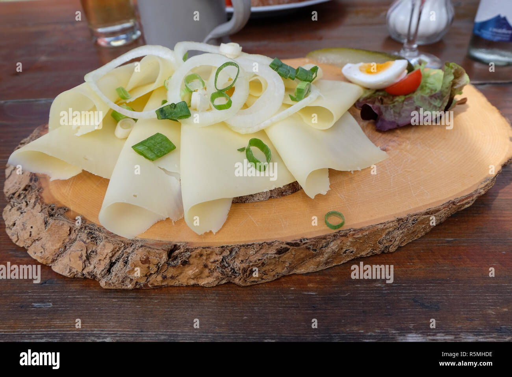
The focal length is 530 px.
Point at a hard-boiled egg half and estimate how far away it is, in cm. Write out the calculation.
Position in the image: (375, 73)
Endpoints: (344, 75), (406, 71)
Apparent span = sqrt((406 - 344)**2 + (75 - 71)**2) = 62 px
True span ~ 5.5 cm
Distance = focal length * true span / apparent span = 530 * 5.5 / 62 = 47.0 cm
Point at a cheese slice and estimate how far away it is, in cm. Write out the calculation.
Position in the image: (144, 180)
Endpoints: (127, 237), (165, 89)
Apparent span = sqrt((165 - 127)**2 + (237 - 89)**2) = 153 px
True span ~ 10.6 cm
Distance = focal length * true span / apparent span = 530 * 10.6 / 153 = 36.7 cm
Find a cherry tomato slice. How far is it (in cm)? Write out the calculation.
Position in the image: (406, 84)
Endpoints: (389, 93), (421, 75)
Apparent span = sqrt((421 - 389)**2 + (93 - 75)**2) = 37 px
True span ~ 3.1 cm
Distance = focal length * true span / apparent span = 530 * 3.1 / 37 = 44.4 cm
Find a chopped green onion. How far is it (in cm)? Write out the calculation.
Position in the image: (154, 146)
Endpoints: (133, 150), (175, 145)
Apparent span = sqrt((175 - 133)**2 + (150 - 145)**2) = 42 px
True span ~ 3.0 cm
Distance = focal length * true span / apparent span = 530 * 3.0 / 42 = 37.9 cm
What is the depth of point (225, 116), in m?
0.393
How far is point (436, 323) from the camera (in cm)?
34.5
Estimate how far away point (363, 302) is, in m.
0.360
